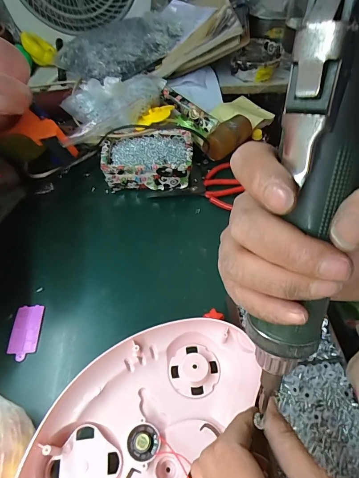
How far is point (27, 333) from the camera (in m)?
0.40
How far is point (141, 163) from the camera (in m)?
0.51
